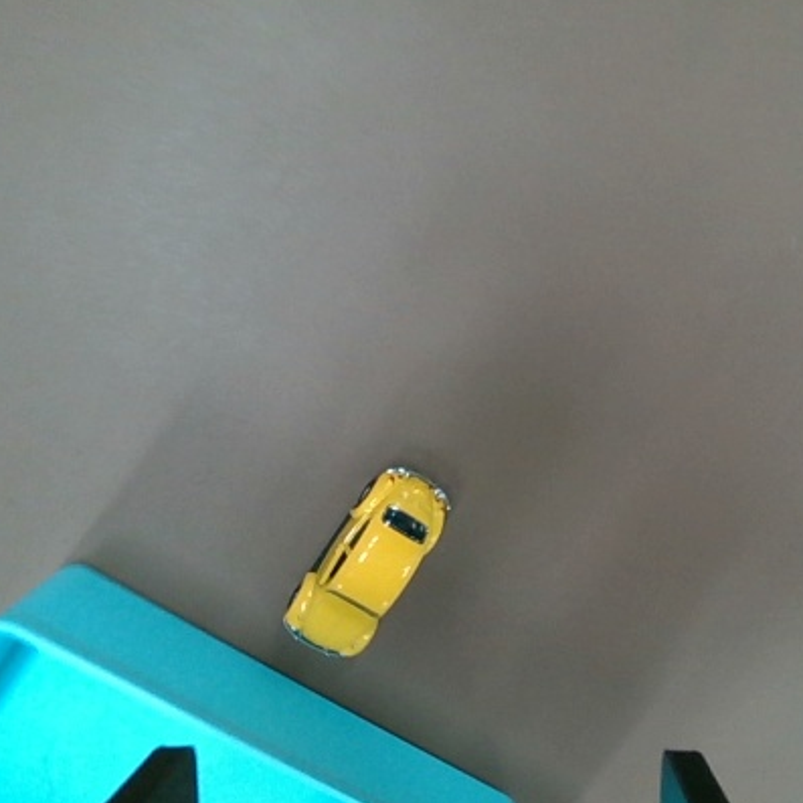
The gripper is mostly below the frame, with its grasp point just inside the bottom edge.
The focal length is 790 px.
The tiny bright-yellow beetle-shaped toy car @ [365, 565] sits 219 mm from the gripper's fingertips.
